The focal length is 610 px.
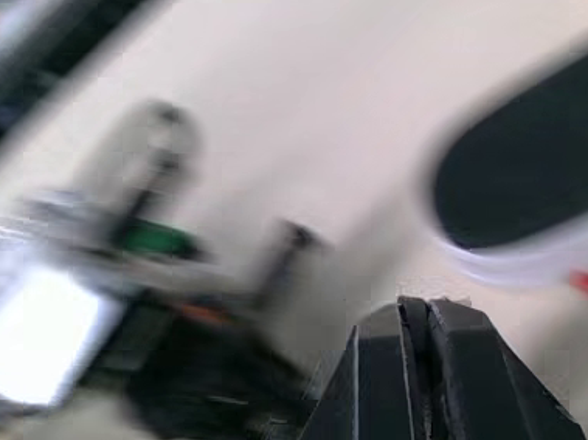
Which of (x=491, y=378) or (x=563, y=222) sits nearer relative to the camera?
(x=491, y=378)

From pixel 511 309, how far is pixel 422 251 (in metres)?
0.050

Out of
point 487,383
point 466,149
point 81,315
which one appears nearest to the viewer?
point 487,383

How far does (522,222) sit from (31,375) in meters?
0.154

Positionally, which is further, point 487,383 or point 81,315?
point 81,315

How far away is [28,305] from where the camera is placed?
156 millimetres

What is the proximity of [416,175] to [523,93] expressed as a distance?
60 mm

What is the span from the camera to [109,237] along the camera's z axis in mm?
182

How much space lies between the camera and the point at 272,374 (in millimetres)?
204

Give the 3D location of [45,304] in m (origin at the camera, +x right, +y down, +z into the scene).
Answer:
(-0.060, 0.021, 0.155)

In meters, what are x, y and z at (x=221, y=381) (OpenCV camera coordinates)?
(-0.023, 0.052, 0.192)

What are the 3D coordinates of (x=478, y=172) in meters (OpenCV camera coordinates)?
(0.070, -0.018, 0.227)

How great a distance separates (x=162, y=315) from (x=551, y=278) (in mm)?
130

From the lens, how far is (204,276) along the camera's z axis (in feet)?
0.733

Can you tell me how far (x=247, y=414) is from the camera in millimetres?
195

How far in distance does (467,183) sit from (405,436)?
17.6cm

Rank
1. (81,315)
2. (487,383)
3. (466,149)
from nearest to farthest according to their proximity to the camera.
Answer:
(487,383) < (81,315) < (466,149)

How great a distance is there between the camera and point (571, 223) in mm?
189

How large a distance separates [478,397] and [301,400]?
140 millimetres

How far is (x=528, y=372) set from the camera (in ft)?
0.236

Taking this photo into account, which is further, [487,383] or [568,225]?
[568,225]

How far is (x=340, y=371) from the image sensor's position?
7.6 cm

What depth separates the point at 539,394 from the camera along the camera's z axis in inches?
2.69
